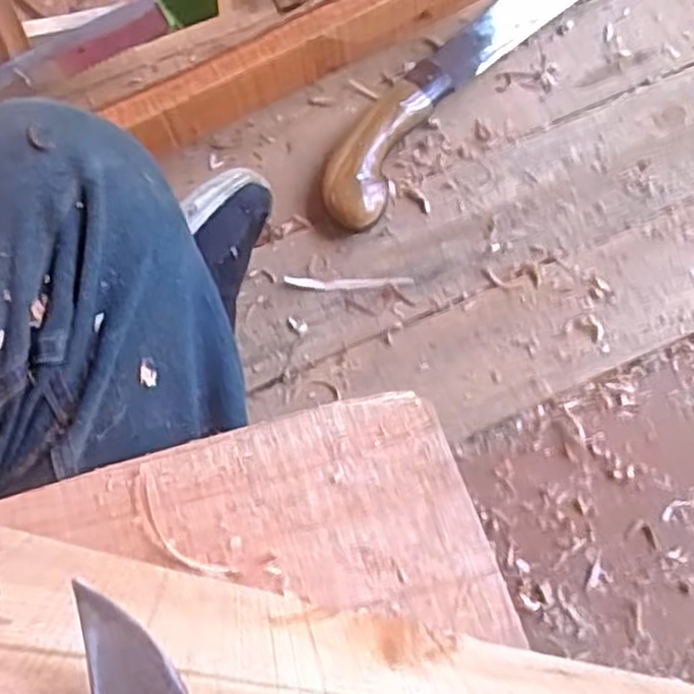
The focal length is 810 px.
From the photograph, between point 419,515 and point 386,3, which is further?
point 386,3

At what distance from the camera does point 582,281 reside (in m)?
0.574

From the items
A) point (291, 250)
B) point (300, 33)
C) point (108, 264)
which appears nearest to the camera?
point (108, 264)

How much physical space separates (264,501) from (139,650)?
0.502 ft

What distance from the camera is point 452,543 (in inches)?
13.63

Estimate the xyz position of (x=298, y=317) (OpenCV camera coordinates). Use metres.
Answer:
(-0.034, -0.020, 0.549)

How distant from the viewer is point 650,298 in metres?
0.569

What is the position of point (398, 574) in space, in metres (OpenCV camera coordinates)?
(0.021, 0.093, 0.338)

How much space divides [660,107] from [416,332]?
0.263 m

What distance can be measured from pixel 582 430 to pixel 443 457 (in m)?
0.217

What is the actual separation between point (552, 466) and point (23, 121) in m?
0.380

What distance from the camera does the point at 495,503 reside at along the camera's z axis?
1.712ft

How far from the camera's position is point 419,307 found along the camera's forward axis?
0.558 m

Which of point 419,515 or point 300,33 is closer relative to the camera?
point 419,515

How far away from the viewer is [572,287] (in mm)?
573

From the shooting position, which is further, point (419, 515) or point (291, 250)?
point (291, 250)

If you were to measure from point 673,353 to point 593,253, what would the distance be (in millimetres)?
85

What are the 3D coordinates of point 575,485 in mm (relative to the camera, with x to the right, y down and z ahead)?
(145, 87, 532)

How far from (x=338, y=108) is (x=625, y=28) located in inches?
9.22

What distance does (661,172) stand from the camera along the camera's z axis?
0.597 m

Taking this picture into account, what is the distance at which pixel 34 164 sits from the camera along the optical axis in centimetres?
31.4

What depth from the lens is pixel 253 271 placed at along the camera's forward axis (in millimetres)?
553

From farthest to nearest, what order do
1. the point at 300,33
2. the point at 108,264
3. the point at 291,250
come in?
the point at 291,250, the point at 300,33, the point at 108,264
